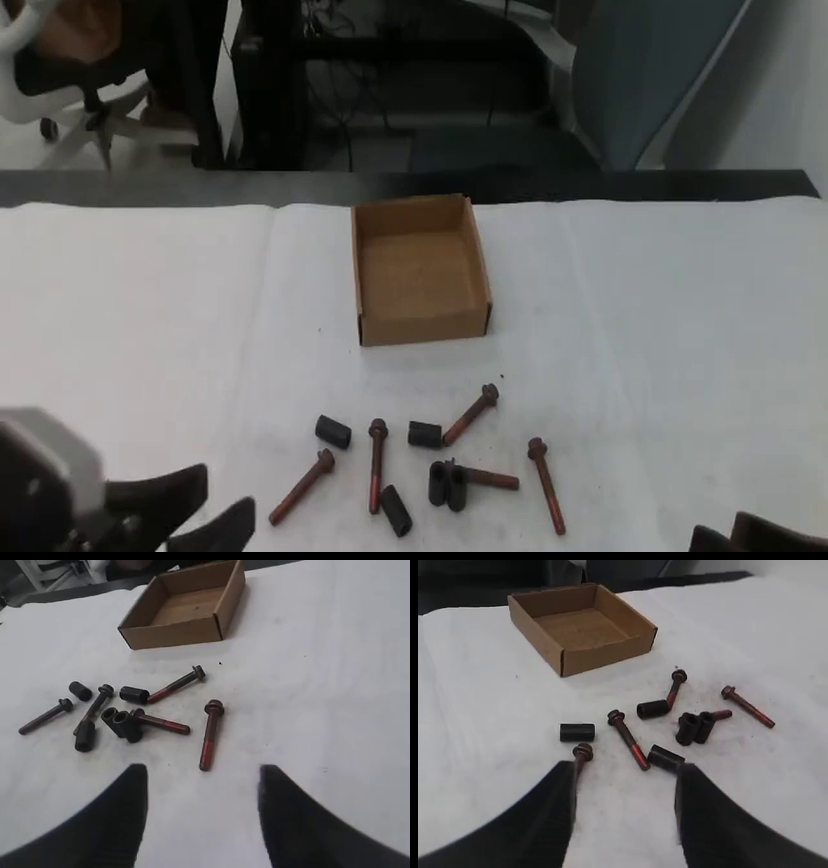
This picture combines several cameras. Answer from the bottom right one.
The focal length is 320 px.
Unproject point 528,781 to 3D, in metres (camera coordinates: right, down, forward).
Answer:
(-0.082, 0.069, 0.273)

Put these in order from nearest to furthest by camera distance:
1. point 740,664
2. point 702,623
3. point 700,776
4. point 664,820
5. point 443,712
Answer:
1. point 700,776
2. point 664,820
3. point 443,712
4. point 740,664
5. point 702,623

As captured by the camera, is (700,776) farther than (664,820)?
No

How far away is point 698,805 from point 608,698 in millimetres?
282

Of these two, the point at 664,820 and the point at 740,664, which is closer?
the point at 664,820

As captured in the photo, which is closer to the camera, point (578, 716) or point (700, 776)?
point (700, 776)

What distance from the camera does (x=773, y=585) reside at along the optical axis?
795 mm

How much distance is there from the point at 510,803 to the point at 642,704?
167 mm

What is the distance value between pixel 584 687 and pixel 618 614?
183mm

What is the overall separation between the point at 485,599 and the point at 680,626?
0.320 metres

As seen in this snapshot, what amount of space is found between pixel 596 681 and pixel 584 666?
25mm

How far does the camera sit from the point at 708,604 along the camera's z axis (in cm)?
64.3

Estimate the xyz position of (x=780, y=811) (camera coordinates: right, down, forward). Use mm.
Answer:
(143, 101, 291)

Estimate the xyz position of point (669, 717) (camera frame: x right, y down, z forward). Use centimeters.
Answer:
(5.2, 2.1, 36.4)

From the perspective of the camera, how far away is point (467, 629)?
429 mm

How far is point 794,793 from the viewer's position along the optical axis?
310 mm

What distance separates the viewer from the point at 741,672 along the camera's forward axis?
464 millimetres

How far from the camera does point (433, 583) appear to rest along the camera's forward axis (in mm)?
1936

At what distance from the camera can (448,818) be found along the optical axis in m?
0.240

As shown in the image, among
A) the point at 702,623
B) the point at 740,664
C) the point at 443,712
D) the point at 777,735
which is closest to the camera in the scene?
the point at 443,712

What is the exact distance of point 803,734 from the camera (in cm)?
38.0

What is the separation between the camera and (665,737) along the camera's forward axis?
338mm

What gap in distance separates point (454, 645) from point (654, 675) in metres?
0.255
